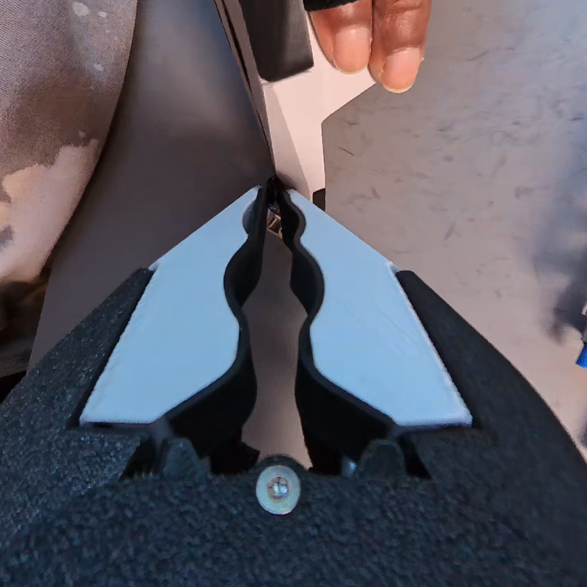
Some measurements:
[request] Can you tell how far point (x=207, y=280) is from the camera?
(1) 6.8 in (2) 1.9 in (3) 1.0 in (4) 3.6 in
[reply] (4) 3.6 in
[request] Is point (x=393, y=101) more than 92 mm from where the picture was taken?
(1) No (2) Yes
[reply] (2) Yes
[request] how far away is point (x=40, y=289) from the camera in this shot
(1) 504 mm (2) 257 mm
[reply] (2) 257 mm
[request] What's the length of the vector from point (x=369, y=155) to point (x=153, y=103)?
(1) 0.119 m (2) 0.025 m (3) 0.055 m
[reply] (1) 0.119 m
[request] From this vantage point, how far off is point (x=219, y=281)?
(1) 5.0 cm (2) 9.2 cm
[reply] (2) 9.2 cm
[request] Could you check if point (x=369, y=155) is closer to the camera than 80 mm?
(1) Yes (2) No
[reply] (2) No
